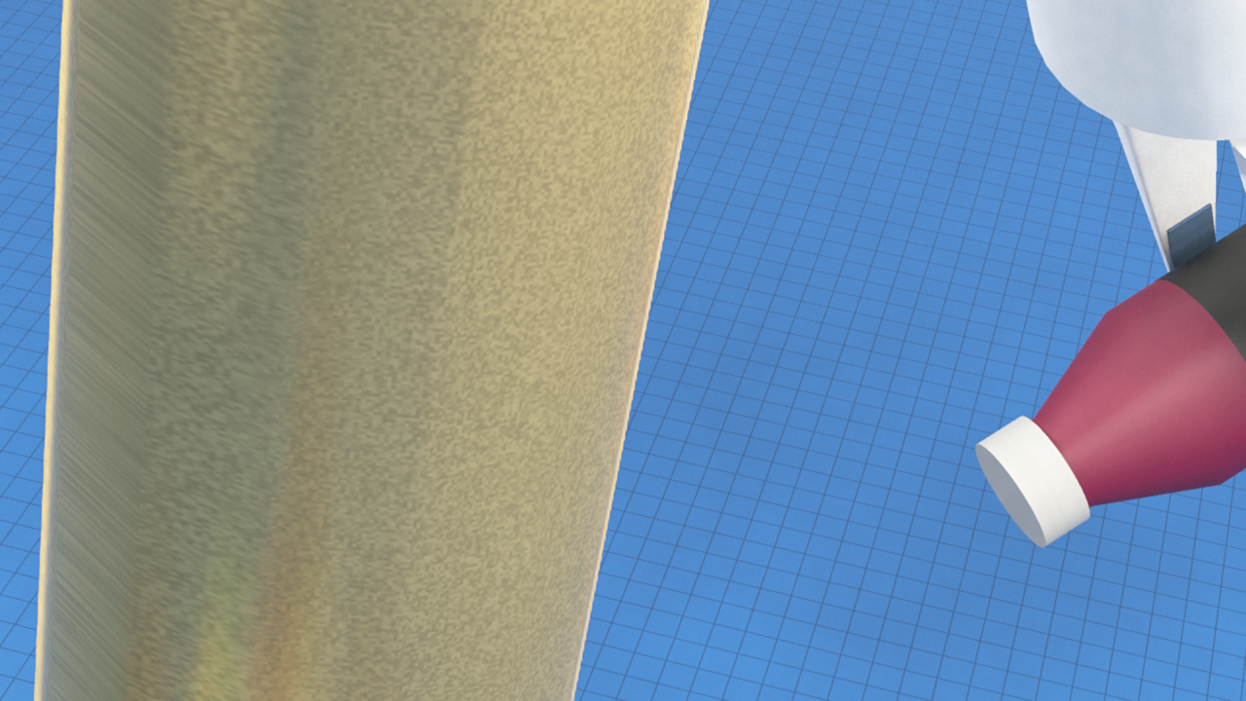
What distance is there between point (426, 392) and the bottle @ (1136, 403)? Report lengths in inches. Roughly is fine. Point (426, 392) and the bottle @ (1136, 403) sit about 14 inches from each other.
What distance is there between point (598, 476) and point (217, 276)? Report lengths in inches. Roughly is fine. Point (598, 476) and point (217, 276) sit about 2 inches from each other.
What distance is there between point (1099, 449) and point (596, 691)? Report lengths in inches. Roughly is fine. Point (1099, 449) and point (596, 691) sit about 13 inches from each other.
